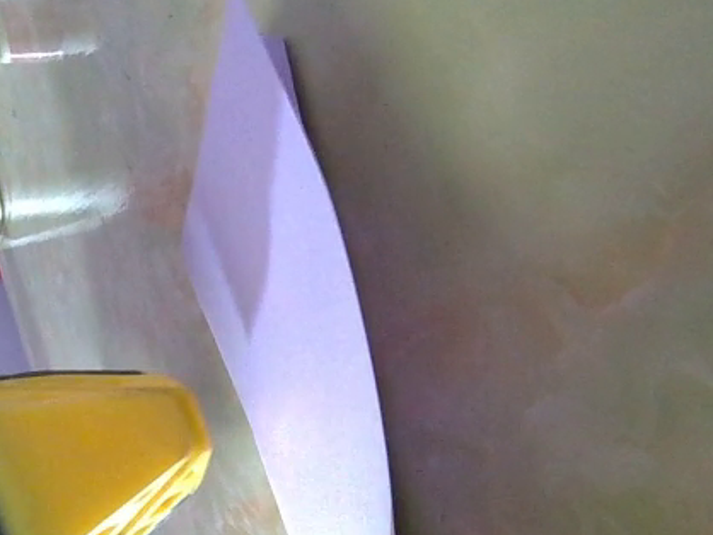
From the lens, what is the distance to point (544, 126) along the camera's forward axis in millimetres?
79

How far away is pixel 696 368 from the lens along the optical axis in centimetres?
6.9

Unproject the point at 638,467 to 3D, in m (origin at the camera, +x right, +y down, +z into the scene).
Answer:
(0.034, 0.024, 0.078)

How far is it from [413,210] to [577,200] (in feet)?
0.101

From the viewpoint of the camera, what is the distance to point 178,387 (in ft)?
0.486

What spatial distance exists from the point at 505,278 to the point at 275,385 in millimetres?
86

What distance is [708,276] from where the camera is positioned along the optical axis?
6.6 centimetres

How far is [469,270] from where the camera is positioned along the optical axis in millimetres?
95

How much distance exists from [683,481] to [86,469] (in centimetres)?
10.8

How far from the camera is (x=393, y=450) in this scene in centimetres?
12.4

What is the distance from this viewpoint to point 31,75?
1.004ft

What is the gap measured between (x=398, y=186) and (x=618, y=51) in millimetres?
42

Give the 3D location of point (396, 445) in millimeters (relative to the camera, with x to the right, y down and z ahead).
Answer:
(8, 33, 122)

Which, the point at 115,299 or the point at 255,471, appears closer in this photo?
the point at 255,471

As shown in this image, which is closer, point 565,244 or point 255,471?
point 565,244

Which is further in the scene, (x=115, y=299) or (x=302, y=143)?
(x=115, y=299)

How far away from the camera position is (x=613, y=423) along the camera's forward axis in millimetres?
80

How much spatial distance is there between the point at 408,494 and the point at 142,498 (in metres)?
0.056

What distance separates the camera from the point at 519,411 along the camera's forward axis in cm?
9.3

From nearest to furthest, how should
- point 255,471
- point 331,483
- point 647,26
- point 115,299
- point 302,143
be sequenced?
point 647,26
point 302,143
point 331,483
point 255,471
point 115,299

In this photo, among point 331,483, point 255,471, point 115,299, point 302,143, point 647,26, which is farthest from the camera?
point 115,299

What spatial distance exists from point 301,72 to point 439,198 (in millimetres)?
40

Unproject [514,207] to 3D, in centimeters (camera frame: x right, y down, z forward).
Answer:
(2.0, -0.8, 8.6)
